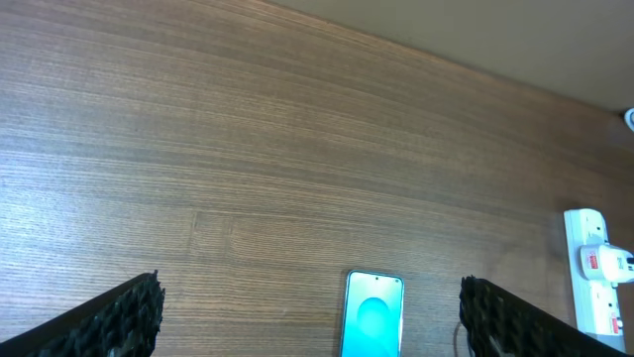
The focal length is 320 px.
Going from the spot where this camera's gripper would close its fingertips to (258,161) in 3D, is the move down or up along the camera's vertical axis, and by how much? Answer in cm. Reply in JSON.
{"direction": "up", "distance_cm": 5.5}

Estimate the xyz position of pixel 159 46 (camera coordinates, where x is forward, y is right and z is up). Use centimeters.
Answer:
(36.5, -18.1, 15.3)

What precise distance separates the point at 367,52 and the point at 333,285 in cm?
32.1

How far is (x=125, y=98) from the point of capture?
339 mm

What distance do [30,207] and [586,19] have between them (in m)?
0.674

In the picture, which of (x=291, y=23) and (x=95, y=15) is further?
(x=291, y=23)

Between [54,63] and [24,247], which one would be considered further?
[54,63]

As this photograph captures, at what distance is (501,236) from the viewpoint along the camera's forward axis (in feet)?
1.482

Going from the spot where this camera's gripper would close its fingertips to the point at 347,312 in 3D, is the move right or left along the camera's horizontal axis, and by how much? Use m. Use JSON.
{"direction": "right", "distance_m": 0.033}

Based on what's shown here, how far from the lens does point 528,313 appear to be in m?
0.071

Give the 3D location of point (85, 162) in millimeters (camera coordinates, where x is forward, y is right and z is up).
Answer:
(312, -228, 17)

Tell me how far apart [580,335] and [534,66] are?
1.918 feet

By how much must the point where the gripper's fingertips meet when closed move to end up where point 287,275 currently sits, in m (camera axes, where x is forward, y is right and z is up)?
(0.250, -0.031, -0.069)

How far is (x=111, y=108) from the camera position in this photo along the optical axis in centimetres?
33.2

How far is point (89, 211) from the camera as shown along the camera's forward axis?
0.302 metres

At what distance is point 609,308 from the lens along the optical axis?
448 millimetres

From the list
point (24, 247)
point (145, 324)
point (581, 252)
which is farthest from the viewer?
point (581, 252)

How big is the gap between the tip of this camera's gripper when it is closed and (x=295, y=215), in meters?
0.271

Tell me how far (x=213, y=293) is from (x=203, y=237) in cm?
5.6

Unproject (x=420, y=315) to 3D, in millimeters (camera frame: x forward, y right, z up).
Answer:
(382, 123, -163)

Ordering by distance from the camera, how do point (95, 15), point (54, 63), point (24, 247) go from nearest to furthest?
point (24, 247), point (54, 63), point (95, 15)

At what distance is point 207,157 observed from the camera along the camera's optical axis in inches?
13.79

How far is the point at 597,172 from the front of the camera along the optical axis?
556mm

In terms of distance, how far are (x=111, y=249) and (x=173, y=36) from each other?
24.6cm

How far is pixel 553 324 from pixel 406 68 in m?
0.459

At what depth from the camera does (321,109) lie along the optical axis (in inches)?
16.16

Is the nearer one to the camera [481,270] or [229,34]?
[229,34]
